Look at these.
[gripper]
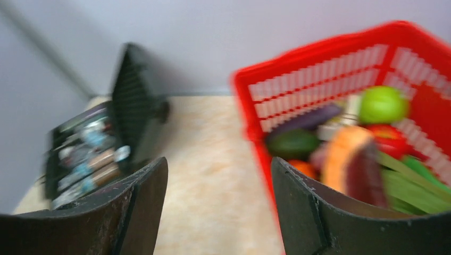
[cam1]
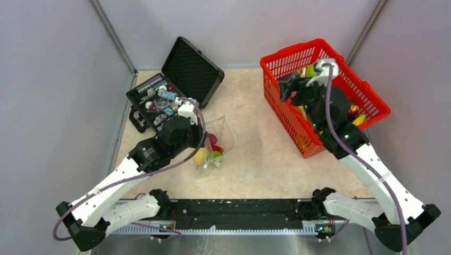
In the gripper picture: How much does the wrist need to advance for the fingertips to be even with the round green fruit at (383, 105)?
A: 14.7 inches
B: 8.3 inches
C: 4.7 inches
B
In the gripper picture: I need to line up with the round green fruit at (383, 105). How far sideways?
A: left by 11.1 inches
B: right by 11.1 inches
B
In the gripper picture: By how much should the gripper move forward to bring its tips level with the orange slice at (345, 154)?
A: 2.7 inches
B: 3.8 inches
B
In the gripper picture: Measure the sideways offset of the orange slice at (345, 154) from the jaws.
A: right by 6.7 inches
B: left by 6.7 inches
A
